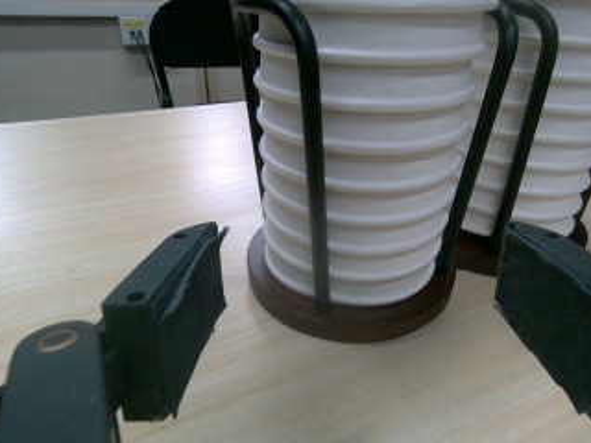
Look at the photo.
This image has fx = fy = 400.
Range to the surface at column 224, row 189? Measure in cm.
approx. 30.2 centimetres

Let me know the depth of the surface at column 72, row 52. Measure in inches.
approx. 52.4 inches

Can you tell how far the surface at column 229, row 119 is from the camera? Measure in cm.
approx. 44.8 centimetres

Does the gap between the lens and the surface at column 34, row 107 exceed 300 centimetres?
no

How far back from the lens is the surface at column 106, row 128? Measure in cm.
approx. 41.6 centimetres

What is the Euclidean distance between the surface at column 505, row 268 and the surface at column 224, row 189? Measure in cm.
approx. 23.5 centimetres

